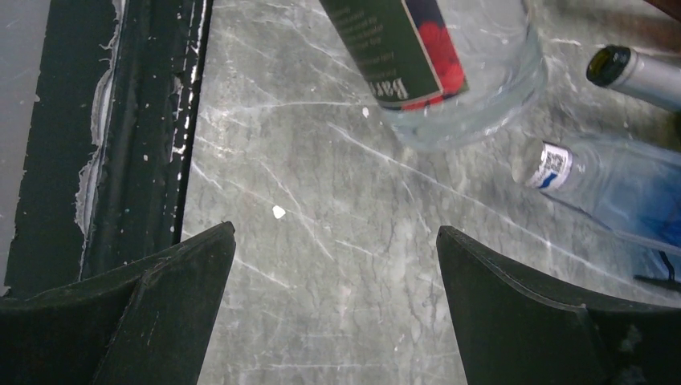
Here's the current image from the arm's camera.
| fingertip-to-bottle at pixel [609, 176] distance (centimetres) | 17.8 |
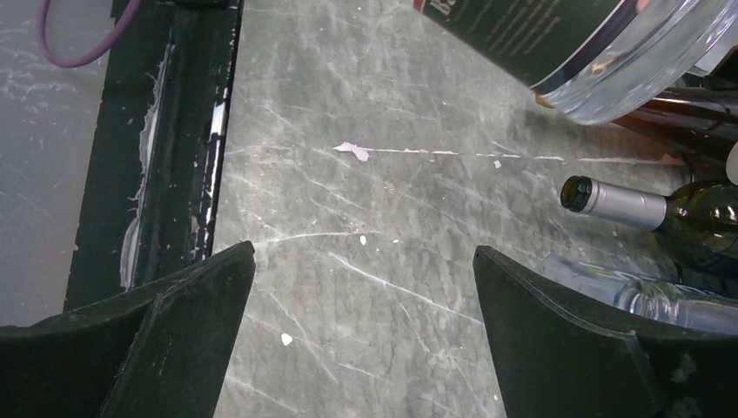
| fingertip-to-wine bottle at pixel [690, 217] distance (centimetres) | 27.3 |
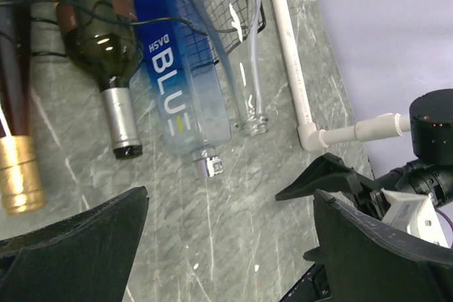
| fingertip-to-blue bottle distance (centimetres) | 21.4 |
